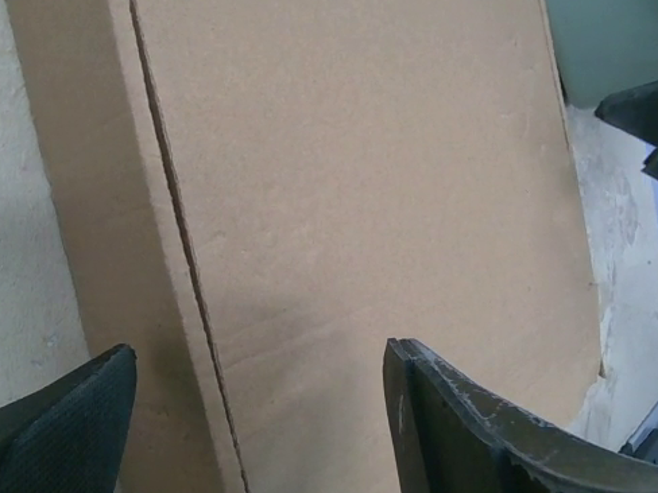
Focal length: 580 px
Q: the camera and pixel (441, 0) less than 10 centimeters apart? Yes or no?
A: No
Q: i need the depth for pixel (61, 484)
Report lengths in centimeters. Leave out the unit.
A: 9.9
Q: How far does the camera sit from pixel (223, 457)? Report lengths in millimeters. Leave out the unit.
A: 135
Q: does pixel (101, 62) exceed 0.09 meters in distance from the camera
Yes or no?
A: Yes
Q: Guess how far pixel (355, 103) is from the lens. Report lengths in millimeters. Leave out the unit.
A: 188
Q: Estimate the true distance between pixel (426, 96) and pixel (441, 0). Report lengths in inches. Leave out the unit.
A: 1.8
